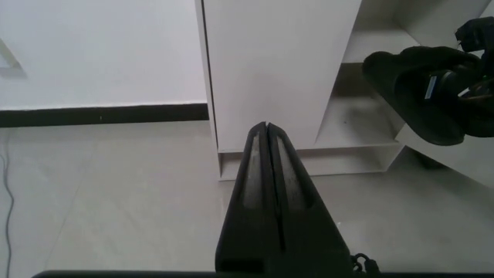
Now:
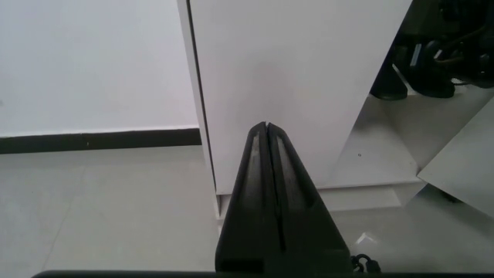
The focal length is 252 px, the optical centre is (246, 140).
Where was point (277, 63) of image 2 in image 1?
[271, 26]
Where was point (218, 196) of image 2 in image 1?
[220, 156]
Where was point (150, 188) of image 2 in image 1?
[159, 156]
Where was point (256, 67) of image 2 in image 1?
[255, 29]
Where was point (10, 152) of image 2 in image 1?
[30, 125]
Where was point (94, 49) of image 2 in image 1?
[113, 27]
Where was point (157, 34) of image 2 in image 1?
[168, 14]
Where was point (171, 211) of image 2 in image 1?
[178, 175]
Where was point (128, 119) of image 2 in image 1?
[139, 94]
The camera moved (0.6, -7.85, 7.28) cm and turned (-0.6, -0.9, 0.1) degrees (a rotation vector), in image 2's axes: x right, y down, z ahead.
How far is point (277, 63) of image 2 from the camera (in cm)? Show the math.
Match in image 1: (271, 26)
Lens distortion: small
With the camera's turn undone = (271, 26) rotated by (0.6, 0.9, -0.1) degrees = (275, 23)
Shift in y = 23 − 63 = -40 px
Pixels from centre = 23 − 140 = -117 px
Depth = (focal length × move down − pixels from centre × move ahead) / shift = (252 × (-7.85) − (-117) × 7.28) / (-40) = (-1978.2 − (-851.76)) / (-40) = -1126.44 / (-40) = 28.2 cm
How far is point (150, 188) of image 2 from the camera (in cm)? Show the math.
Match in image 1: (159, 156)
Lens distortion: small
With the camera's turn undone = (159, 156) rotated by (0.6, 0.9, -0.1) degrees = (163, 153)
Shift in y = 153 − 188 = -35 px
Pixels from centre = 153 − 140 = 13 px
Depth = (focal length × move down − pixels from centre × move ahead) / shift = (252 × (-7.85) − 13 × 7.28) / (-35) = (-1978.2 − 94.64) / (-35) = -2072.84 / (-35) = 59.2 cm
